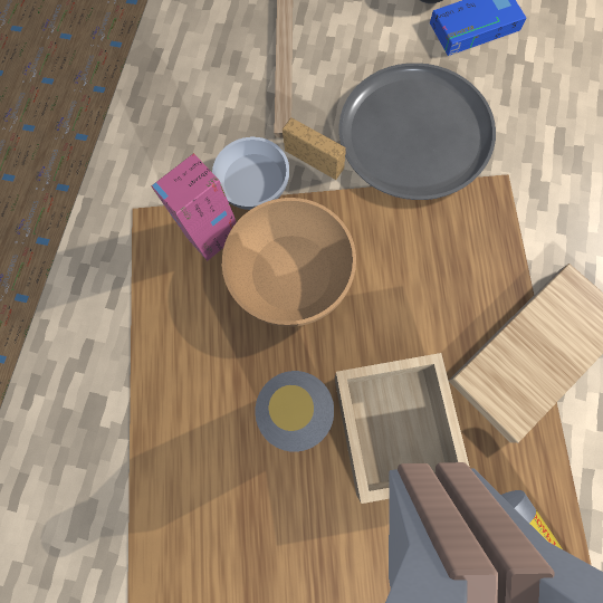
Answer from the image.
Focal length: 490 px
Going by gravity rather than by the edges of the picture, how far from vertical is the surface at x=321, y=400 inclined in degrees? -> 31
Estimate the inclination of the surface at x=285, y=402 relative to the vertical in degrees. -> 90
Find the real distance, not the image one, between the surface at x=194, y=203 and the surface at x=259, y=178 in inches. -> 5
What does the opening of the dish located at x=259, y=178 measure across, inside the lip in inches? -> 3
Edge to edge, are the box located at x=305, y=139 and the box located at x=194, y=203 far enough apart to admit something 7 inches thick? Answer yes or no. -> No
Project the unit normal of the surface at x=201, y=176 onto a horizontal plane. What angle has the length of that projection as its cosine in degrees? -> 90
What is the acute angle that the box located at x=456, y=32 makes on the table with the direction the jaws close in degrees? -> 20
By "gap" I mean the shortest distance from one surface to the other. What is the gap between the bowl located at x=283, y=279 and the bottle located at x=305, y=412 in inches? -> 2
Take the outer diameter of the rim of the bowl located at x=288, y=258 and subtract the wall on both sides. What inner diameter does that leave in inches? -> 5
